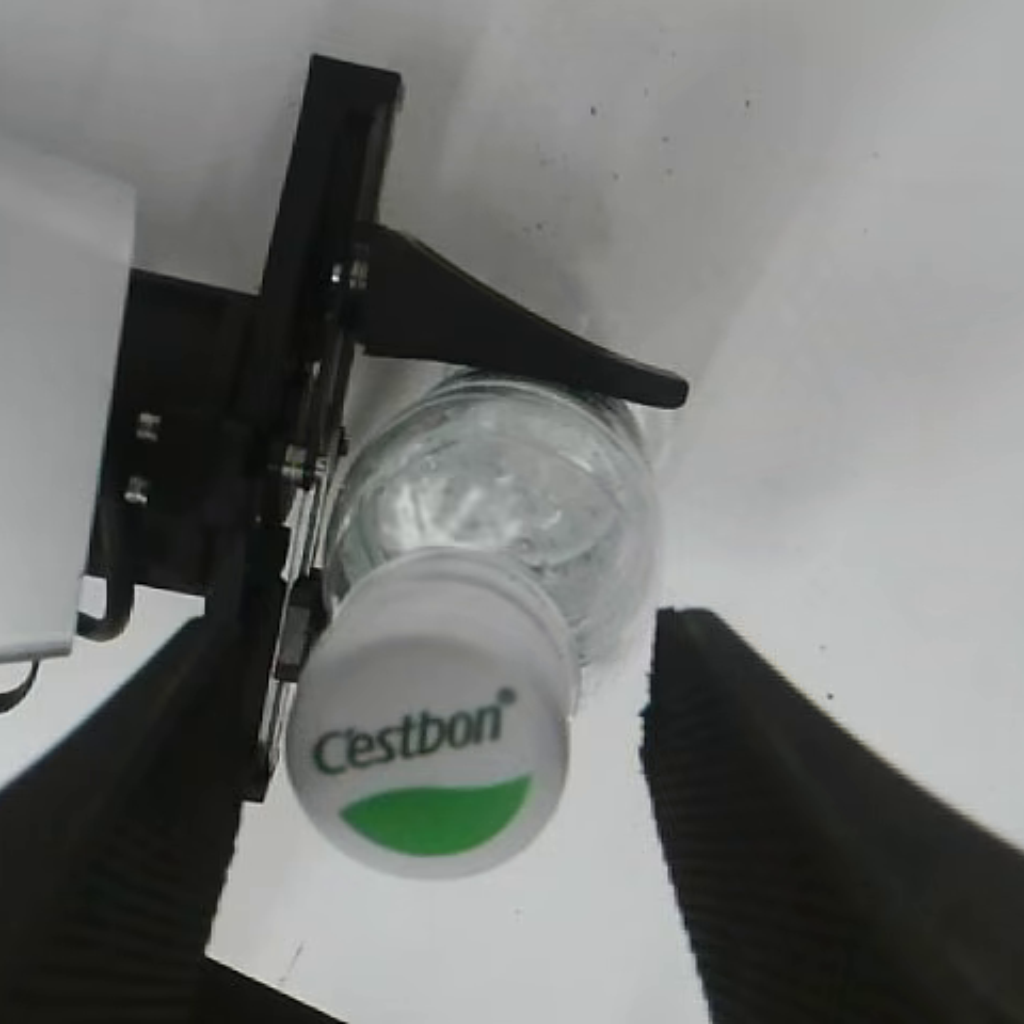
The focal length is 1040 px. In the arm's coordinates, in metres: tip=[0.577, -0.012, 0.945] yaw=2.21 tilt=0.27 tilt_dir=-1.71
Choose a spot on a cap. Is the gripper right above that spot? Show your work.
Cap: at (429, 732)
Where the gripper would land: (449, 692)
Gap right in the image ≈ -0.001 m
Gap up in the image ≈ -0.001 m
Image right, in the arm's axes = (cos(yaw), sin(yaw)) = (cos(2.21), sin(2.21)) = (-0.597, 0.803)
Image up, in the arm's axes = (-sin(yaw), cos(yaw)) = (-0.803, -0.597)
Move = gap right · image right + gap up · image up = -0.001 · (-0.597, 0.803) + (-0.001) · (-0.803, -0.597) = (0.001, 0.000) m
New position = tip + move = (0.577, -0.012) + (0.001, 0.000) = (0.578, -0.012) m
Distance to move = √(0.001² + 0.000²) = 0.001 m
Lined up (within 0.02 m)? 0.001 < 0.02, so yes
